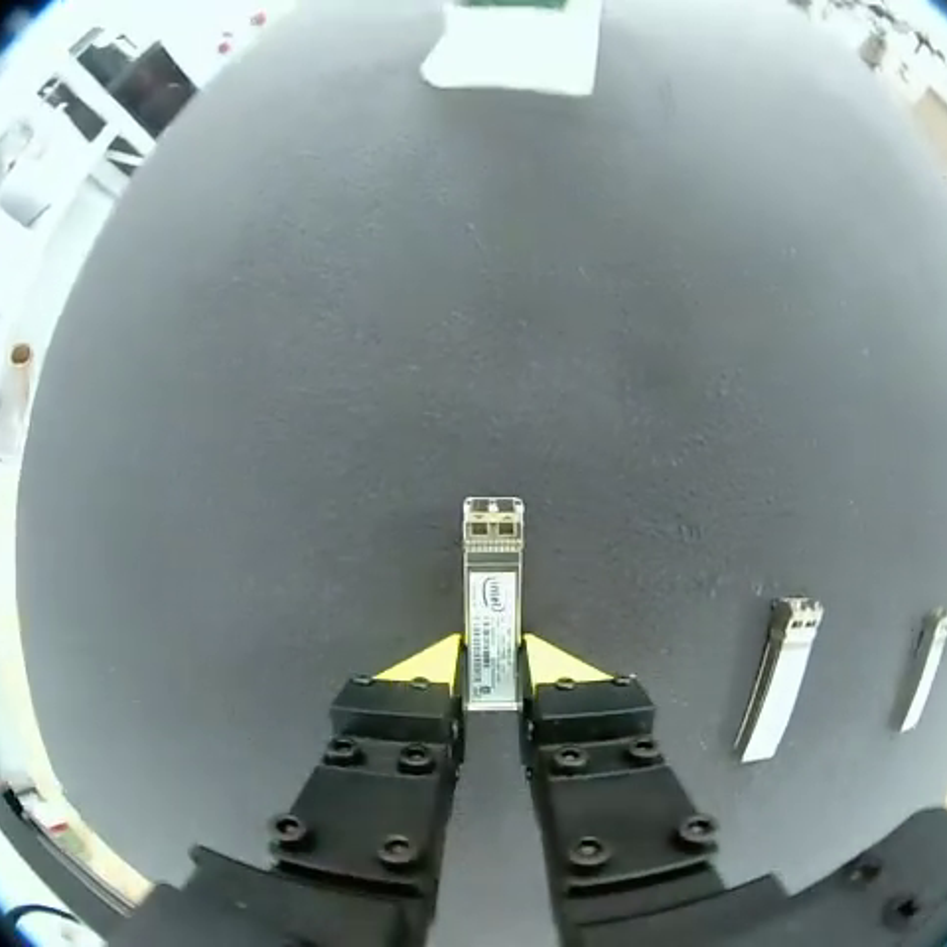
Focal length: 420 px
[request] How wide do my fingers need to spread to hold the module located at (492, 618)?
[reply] Approximately 1.4 cm.
